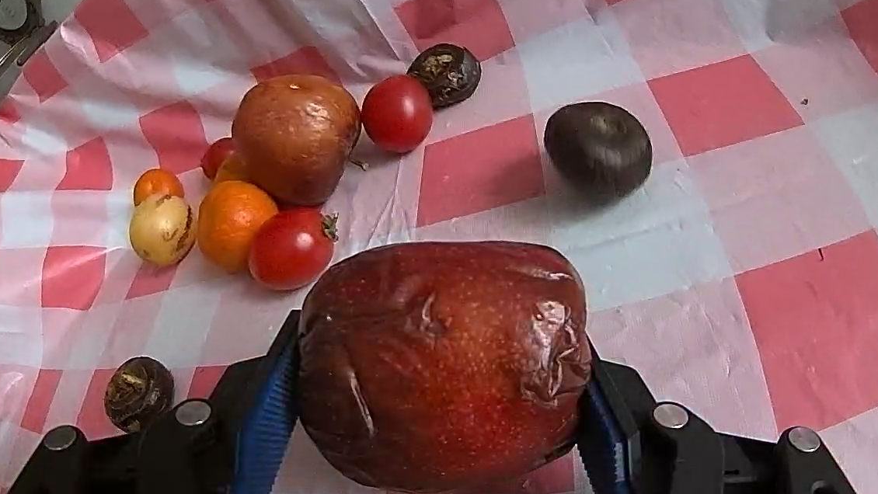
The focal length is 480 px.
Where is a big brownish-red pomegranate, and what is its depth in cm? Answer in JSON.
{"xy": [296, 139], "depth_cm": 20.6}
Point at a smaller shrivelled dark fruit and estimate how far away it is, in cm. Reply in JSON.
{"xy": [445, 74], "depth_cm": 24.3}
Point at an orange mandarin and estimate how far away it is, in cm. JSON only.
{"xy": [233, 223], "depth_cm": 20.7}
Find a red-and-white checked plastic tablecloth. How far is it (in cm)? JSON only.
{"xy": [778, 13], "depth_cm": 17.5}
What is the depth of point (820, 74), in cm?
15.3
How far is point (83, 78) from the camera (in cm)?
29.4
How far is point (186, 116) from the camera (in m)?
0.314
